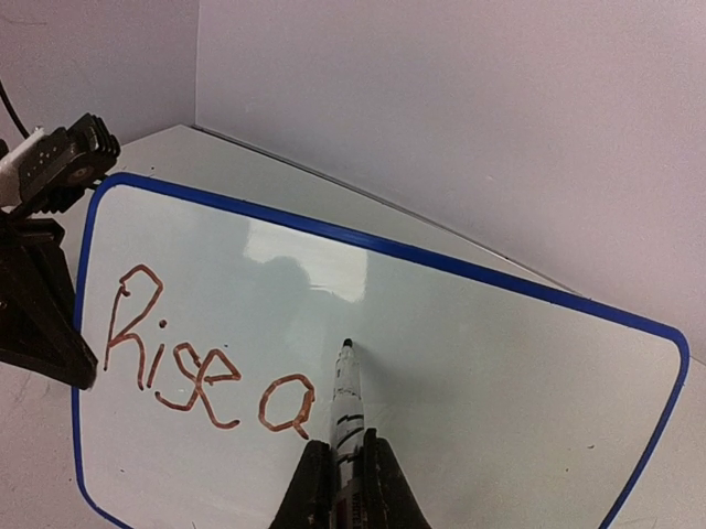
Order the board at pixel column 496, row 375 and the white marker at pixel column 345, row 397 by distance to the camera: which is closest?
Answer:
The white marker.
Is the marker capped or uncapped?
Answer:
Uncapped, with its dark tip showing.
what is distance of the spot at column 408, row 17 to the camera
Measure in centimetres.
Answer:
45.8 cm.
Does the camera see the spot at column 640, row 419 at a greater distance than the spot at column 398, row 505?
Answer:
Yes.
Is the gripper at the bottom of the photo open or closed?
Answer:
It is closed around a marker.
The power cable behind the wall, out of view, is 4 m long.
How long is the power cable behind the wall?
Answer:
4 m
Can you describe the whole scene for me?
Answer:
A gripper holds a marker over a whiteboard with a blue border, which has reddish-brown handwriting on its left side. Part of another black mechanical device is at the left edge, and pale walls are behind the board.
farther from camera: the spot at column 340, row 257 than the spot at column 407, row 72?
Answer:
No.
